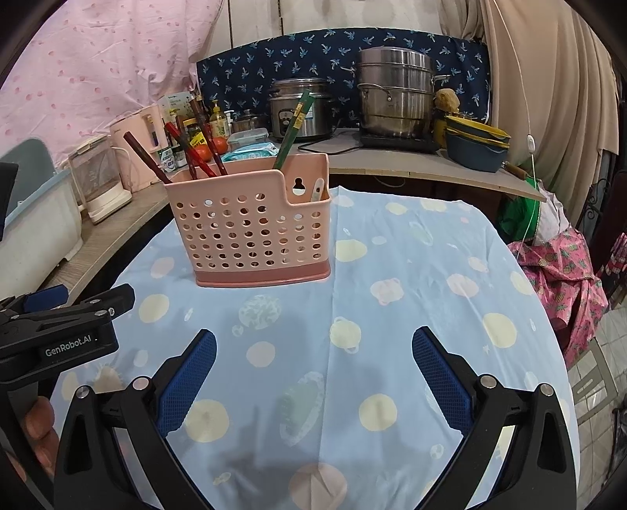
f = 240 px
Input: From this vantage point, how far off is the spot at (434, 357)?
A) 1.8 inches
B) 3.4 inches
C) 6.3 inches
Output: B
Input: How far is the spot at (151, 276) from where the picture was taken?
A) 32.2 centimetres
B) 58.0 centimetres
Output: A
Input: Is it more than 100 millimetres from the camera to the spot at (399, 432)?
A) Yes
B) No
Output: A
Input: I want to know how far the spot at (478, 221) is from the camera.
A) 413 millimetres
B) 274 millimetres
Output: A
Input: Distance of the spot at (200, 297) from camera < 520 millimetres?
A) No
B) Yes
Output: B
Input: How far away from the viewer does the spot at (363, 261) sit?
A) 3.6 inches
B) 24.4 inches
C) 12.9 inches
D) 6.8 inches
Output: C
